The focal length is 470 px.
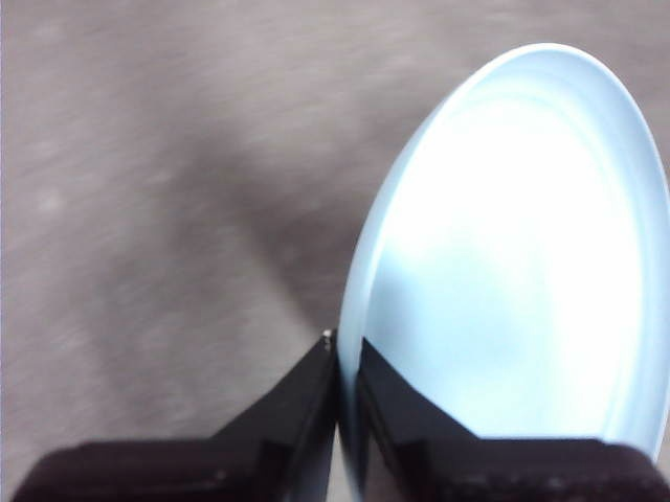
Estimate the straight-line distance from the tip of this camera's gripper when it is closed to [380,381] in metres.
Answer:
0.034

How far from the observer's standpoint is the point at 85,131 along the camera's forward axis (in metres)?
0.321

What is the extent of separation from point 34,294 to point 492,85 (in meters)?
0.283

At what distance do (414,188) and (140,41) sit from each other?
0.283 m

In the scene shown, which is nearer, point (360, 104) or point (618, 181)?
point (618, 181)

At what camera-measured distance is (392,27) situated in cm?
35.7

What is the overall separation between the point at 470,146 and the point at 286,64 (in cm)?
21.6

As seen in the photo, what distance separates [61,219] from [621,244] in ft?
1.052

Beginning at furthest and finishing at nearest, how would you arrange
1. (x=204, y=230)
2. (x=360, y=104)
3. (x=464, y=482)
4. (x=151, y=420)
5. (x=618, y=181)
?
(x=360, y=104), (x=204, y=230), (x=151, y=420), (x=618, y=181), (x=464, y=482)

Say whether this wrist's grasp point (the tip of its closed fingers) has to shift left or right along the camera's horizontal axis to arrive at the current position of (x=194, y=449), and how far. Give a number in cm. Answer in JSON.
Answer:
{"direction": "left", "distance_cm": 1.7}

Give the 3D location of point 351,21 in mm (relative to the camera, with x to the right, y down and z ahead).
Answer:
(6, -172, 356)

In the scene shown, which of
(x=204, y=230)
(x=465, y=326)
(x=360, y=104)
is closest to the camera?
(x=465, y=326)

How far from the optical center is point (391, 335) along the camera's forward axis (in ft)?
0.502

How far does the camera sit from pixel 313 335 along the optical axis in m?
0.287

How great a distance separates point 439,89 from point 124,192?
0.749 feet

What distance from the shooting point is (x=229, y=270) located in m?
0.298

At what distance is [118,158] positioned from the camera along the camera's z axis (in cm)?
31.7

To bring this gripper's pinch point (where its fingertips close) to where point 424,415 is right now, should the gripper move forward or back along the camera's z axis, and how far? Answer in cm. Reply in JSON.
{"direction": "back", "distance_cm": 4.7}

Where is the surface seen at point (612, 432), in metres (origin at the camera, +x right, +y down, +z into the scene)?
(0.119, 0.080, 0.211)

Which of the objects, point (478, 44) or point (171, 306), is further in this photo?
point (478, 44)

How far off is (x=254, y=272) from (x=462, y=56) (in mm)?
219

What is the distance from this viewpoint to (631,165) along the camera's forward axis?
21.4cm

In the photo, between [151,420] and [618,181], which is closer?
[618,181]

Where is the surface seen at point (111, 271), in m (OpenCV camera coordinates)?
(-0.143, 0.012, 0.296)

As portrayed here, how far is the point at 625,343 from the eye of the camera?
22.4 centimetres

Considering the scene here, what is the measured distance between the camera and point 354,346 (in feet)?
0.357

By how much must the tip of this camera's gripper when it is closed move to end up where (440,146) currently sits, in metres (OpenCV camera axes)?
(0.033, -0.062, 0.028)
